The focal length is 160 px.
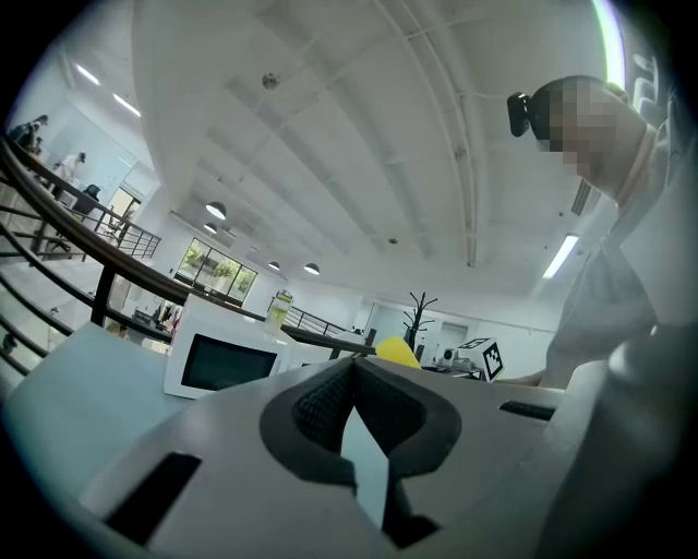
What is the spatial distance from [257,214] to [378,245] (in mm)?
4020

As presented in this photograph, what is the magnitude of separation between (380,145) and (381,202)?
4.251 feet

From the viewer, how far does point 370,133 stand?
201.4 cm

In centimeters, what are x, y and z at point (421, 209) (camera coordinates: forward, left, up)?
(305.7, -146.9, 140.3)

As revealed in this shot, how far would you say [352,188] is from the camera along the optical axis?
10.840 feet

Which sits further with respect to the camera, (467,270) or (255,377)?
(467,270)

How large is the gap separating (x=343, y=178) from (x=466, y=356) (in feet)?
12.032

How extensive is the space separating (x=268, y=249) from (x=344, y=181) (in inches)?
191.88

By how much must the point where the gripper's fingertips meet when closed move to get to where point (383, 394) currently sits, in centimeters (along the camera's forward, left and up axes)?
(-3.8, -0.9, -0.6)

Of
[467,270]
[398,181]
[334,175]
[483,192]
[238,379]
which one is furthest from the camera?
[467,270]

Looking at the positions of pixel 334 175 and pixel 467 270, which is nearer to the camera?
pixel 334 175

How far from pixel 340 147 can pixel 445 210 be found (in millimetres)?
2251

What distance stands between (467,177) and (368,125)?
162.3cm

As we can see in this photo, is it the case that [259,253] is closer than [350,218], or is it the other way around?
[350,218]

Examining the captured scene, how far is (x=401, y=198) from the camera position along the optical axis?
2933 millimetres

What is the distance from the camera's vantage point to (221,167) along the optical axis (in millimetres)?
3150

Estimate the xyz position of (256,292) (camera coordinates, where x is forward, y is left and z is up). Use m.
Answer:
(6.356, 3.883, -0.602)

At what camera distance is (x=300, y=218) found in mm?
4711

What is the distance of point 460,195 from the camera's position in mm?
2101

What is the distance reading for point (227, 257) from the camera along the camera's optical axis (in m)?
6.050

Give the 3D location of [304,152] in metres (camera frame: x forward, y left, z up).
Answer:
(2.732, 0.882, 2.484)

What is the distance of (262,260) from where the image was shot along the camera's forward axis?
6.546 m

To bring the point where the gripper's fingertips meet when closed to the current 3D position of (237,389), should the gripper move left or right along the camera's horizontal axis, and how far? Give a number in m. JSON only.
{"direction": "left", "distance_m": 0.061}

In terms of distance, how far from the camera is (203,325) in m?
0.339

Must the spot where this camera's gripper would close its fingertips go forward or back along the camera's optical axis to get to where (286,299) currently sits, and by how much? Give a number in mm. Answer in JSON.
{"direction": "forward", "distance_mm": 519}

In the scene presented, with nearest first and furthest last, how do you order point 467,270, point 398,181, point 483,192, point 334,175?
point 483,192
point 398,181
point 334,175
point 467,270

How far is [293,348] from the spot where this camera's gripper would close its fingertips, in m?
0.529
